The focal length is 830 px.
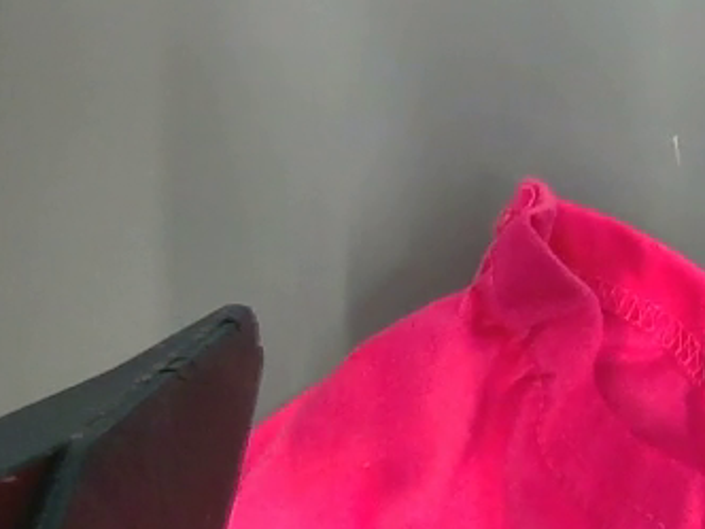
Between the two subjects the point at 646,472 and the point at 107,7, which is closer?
the point at 646,472

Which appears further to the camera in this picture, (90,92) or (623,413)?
(90,92)

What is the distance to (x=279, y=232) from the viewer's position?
19.0cm

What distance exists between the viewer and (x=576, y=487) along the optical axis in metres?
0.164

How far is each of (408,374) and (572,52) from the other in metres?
0.081

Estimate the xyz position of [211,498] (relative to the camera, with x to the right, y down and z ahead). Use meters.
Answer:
(-0.021, 0.035, 0.131)

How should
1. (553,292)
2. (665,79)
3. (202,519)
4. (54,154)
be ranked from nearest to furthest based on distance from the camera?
(202,519) → (553,292) → (665,79) → (54,154)

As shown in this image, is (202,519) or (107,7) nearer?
(202,519)

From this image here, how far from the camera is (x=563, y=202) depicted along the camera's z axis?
170mm

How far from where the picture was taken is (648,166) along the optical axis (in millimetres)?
179

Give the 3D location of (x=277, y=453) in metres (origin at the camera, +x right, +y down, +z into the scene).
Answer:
(-0.015, 0.040, 0.183)

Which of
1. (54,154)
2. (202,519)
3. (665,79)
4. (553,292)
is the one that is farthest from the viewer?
(54,154)

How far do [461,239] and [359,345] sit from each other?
33 millimetres

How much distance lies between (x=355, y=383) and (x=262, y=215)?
45 millimetres

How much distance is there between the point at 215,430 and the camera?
0.132 metres

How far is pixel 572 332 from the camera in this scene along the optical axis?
0.157 metres

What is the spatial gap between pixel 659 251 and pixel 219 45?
109mm

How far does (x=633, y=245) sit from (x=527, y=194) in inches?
1.11

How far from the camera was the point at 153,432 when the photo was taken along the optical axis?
109mm

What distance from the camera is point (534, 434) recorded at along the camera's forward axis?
0.542 ft

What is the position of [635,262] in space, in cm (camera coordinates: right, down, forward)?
(6.0, 0.0, 16.9)

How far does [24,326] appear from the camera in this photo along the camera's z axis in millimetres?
198

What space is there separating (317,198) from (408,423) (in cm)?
5.4
